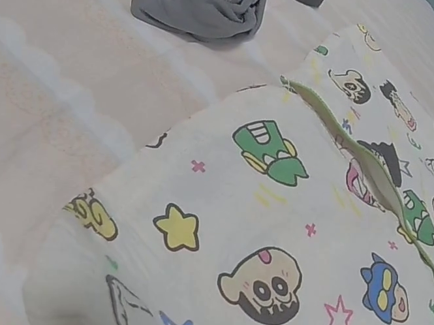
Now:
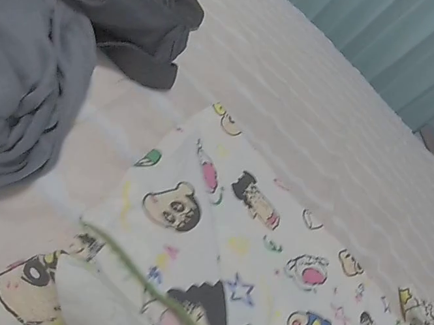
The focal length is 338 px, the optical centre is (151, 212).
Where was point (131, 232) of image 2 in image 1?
[325, 92]
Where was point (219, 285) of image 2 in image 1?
[392, 147]
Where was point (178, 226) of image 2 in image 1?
[354, 99]
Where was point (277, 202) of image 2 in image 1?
[413, 111]
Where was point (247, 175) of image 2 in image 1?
[389, 84]
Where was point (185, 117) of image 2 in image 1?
[336, 29]
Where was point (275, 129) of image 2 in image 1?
[400, 59]
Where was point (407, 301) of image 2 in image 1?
out of view
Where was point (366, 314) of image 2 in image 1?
out of view
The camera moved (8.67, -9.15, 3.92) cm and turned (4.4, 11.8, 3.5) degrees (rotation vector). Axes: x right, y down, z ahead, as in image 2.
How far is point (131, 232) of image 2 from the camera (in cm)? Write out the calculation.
In image 1: (325, 92)
Lens distortion: too large to triangulate
Estimated depth ~ 22.2 cm
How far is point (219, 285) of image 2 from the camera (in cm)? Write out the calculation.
In image 1: (392, 147)
Lens distortion: too large to triangulate
Estimated depth ~ 23.0 cm
